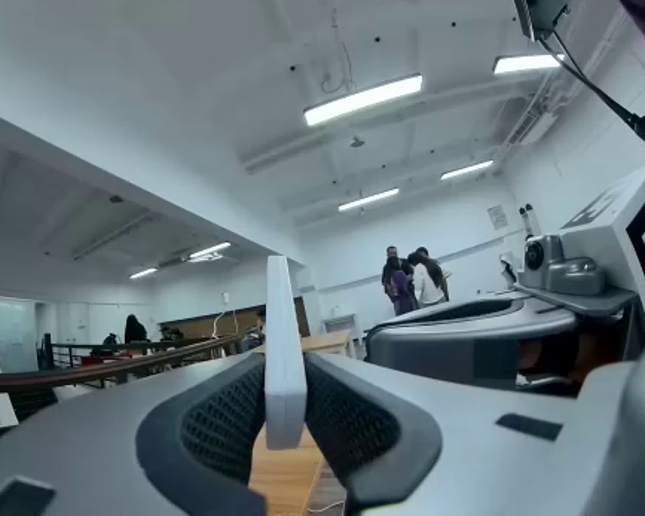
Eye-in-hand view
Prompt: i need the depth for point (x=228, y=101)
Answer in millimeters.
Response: It's 2487 millimeters away.

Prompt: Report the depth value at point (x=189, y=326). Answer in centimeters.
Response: It's roughly 620.0 centimeters from the lens.

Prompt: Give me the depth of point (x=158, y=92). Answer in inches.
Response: It's 63.4 inches away.

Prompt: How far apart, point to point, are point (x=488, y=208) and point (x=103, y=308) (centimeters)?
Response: I'd say 1190.8 centimeters.

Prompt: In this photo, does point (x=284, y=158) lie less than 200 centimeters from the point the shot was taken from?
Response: No.

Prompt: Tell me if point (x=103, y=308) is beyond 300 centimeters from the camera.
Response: Yes.

